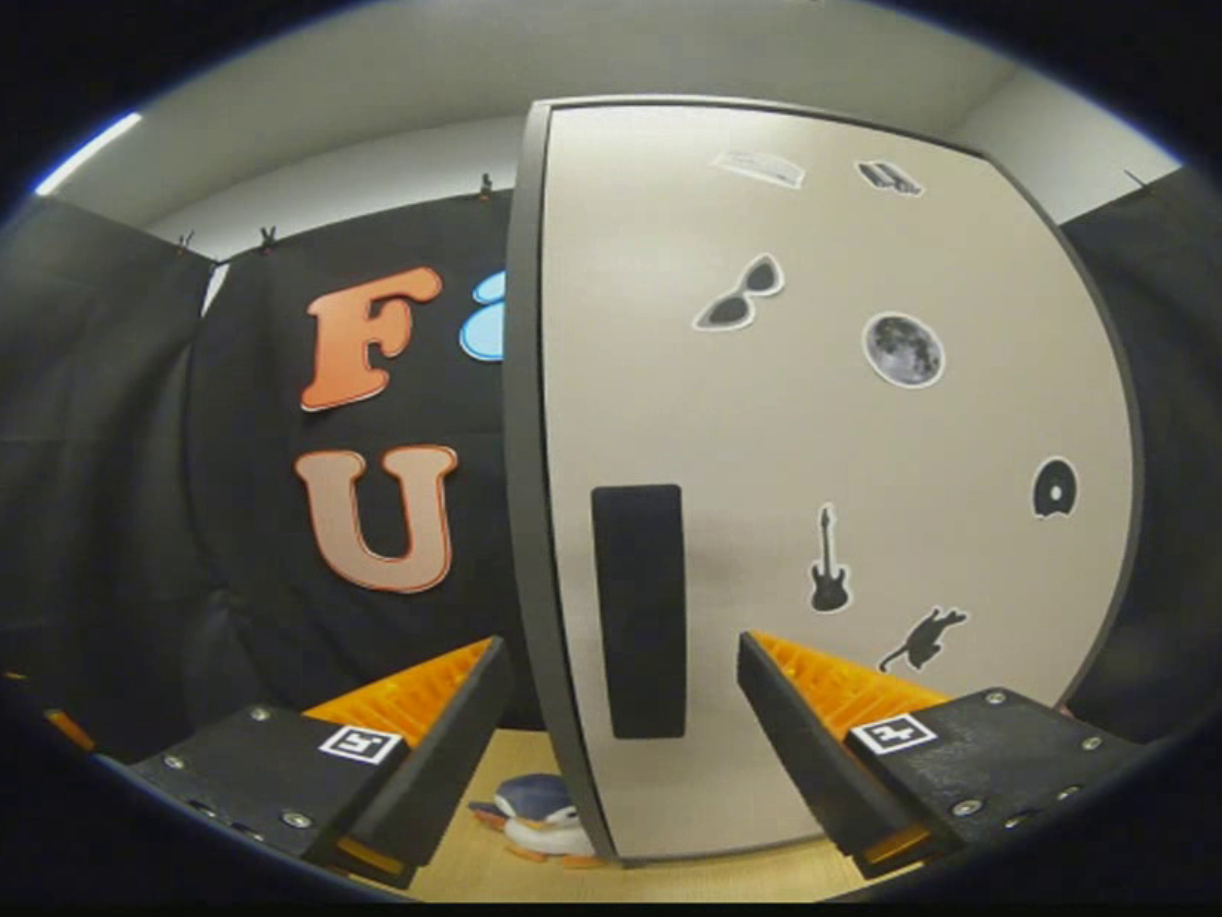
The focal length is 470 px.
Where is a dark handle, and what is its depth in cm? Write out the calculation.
Location: (638, 610)
Opposite edges: (599, 615), (685, 609)
Span in pixels = √((685 − 599)² + (615 − 609)²) = 86 px
True span ≈ 3.8 cm
Depth = focal length × true span / span in pixels = 470 × 3.8 / 86 = 20.8 cm
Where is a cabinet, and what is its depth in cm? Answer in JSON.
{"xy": [832, 405], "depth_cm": 20.5}
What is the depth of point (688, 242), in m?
0.217
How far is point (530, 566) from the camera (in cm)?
20.7
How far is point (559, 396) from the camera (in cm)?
21.0
